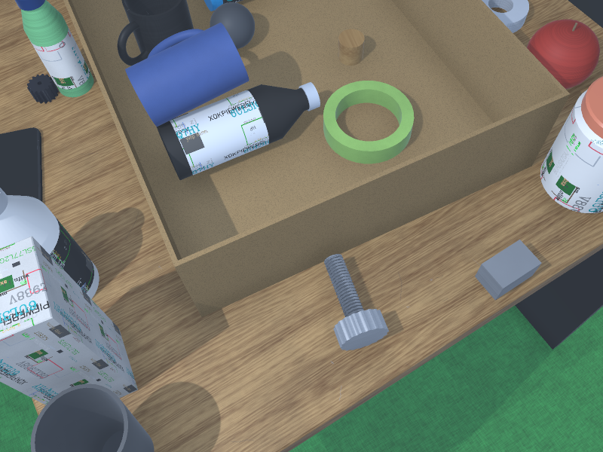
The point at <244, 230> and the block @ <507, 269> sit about 11 inches from each other.
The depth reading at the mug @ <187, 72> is 23 inches.
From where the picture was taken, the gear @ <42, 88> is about 28 inches away.
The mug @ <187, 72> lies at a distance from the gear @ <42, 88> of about 10 inches.
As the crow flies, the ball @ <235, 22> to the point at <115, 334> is 16 inches.
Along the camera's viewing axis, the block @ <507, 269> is 22 inches out.
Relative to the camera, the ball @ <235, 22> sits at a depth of 28 inches.
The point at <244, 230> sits 25 inches from the camera.
